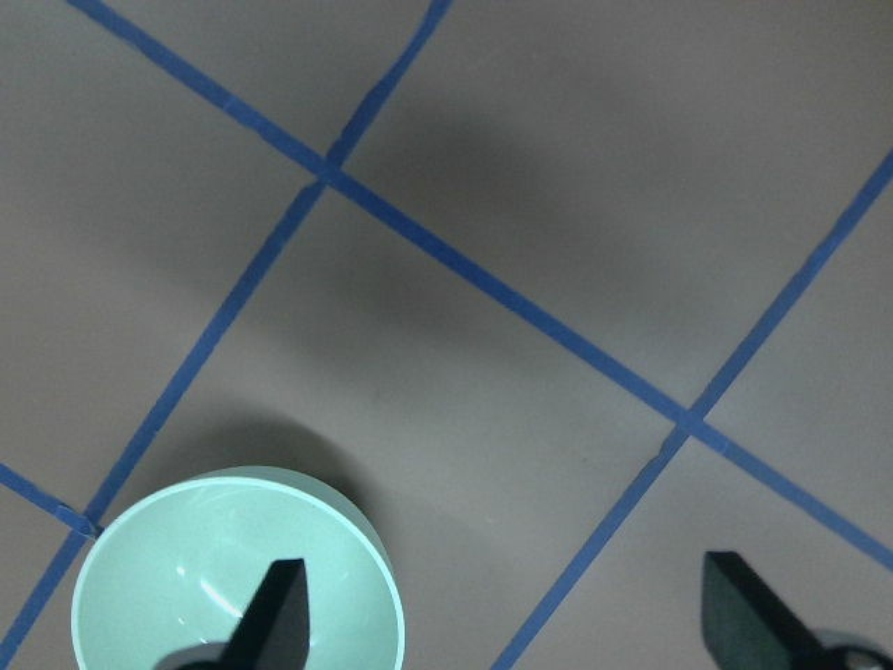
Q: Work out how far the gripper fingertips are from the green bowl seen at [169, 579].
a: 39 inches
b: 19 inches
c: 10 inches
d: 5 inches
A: c
